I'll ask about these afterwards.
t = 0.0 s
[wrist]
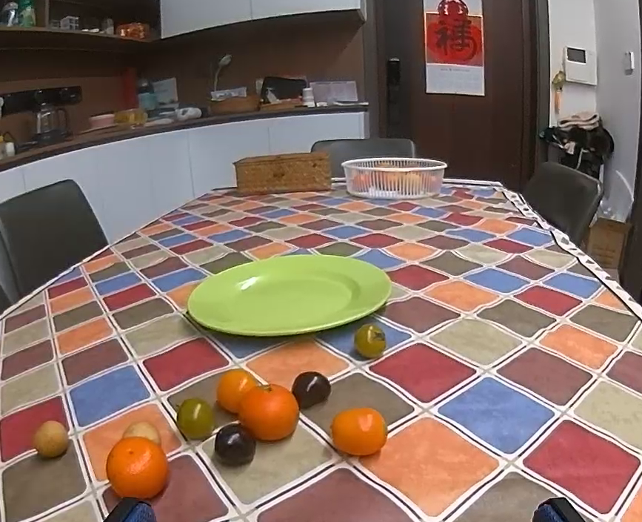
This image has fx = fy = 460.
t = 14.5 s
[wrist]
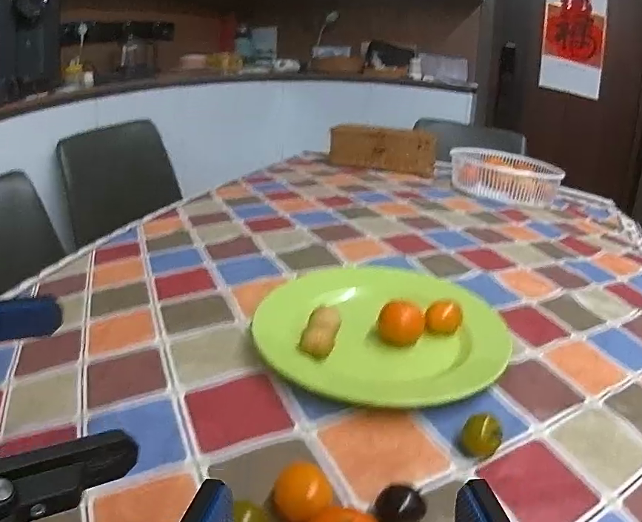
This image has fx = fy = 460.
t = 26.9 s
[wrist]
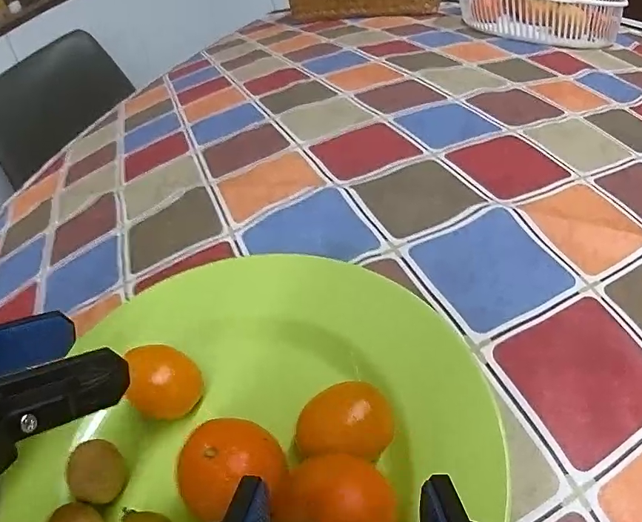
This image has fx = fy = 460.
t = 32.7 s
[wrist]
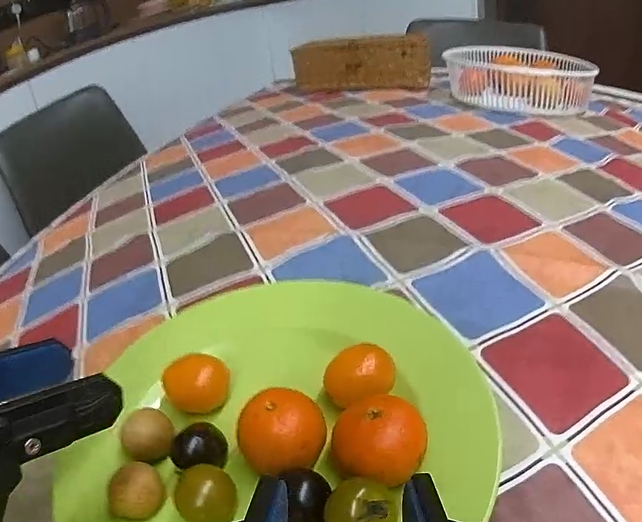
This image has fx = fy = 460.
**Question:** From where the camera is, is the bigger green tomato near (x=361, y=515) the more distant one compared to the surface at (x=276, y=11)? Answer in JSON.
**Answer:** {"answer": false}

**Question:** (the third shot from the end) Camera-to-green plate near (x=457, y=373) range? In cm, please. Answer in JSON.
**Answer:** {"answer_cm": 32.5}

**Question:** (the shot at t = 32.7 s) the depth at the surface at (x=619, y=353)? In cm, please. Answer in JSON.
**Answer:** {"answer_cm": 21.9}

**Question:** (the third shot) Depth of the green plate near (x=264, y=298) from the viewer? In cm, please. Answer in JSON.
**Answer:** {"answer_cm": 21.3}

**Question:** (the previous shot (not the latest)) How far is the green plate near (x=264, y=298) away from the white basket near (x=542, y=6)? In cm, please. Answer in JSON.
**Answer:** {"answer_cm": 56.8}

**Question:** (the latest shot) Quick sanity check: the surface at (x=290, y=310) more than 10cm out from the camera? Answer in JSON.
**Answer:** {"answer": true}

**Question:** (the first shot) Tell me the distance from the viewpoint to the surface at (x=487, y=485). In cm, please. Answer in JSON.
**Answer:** {"answer_cm": 23.1}

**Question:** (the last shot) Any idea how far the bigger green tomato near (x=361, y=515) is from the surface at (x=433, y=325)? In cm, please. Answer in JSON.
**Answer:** {"answer_cm": 11.5}

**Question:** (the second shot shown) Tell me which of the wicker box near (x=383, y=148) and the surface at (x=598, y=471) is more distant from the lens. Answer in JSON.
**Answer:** {"answer": "wicker box near (x=383, y=148)"}

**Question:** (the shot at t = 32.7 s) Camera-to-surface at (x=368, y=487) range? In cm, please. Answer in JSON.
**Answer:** {"answer_cm": 15.0}

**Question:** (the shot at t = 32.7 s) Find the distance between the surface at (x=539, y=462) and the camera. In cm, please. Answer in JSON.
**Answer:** {"answer_cm": 17.5}

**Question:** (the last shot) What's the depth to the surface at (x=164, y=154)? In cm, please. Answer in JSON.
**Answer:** {"answer_cm": 69.1}

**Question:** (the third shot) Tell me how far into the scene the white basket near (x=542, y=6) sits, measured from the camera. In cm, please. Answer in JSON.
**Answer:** {"answer_cm": 49.9}

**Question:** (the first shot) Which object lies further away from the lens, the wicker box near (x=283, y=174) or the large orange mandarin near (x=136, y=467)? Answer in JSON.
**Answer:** {"answer": "wicker box"}

